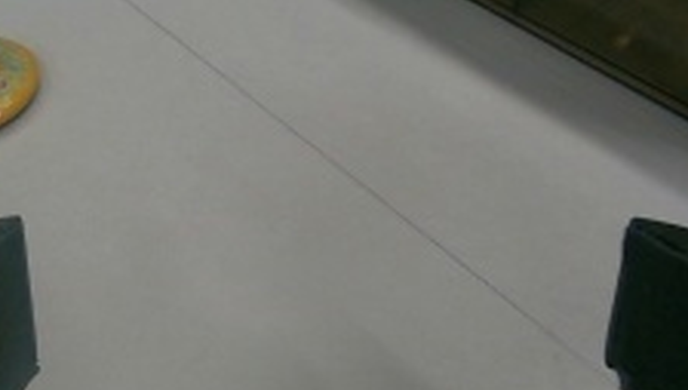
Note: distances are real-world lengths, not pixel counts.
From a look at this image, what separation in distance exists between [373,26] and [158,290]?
0.354 ft

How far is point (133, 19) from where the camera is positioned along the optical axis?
20.4cm

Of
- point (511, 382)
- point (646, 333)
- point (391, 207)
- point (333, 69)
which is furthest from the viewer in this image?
point (333, 69)

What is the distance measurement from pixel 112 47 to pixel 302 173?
0.247 feet

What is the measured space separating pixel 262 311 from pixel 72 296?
44mm

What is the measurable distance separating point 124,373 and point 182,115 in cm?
7.5

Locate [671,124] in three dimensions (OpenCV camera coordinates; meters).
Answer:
(0.086, -0.019, 0.189)

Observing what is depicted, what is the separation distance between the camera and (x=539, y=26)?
0.205m

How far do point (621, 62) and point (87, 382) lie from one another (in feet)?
0.527

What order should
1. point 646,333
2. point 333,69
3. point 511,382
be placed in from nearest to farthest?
point 646,333 → point 511,382 → point 333,69

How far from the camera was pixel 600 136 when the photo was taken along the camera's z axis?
18.5 cm

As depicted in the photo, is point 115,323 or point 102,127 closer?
point 115,323

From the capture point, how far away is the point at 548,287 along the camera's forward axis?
15.6 centimetres

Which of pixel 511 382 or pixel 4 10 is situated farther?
pixel 4 10

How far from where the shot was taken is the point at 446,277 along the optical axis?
155 millimetres

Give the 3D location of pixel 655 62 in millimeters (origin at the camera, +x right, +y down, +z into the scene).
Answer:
(81, -34, 187)

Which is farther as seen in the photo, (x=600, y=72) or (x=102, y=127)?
(x=600, y=72)

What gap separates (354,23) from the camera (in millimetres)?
209

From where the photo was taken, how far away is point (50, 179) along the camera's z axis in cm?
16.4

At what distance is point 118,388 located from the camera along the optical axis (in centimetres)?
13.3

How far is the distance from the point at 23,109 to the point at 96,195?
38 mm

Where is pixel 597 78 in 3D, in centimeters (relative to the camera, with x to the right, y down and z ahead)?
(7.0, -3.3, 19.8)

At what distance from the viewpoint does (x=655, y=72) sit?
188mm
